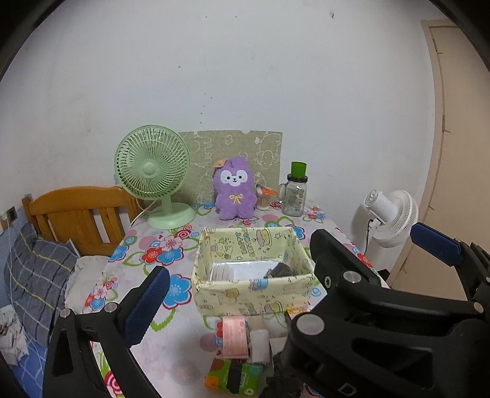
When the purple plush is moved to the green fan, does it go right or left in the photo? left
Based on the image, is the purple plush more than 300 mm across? Return a boolean. false
Okay, so there's the green fan. Is the purple plush closer to the camera than that, or farther? farther
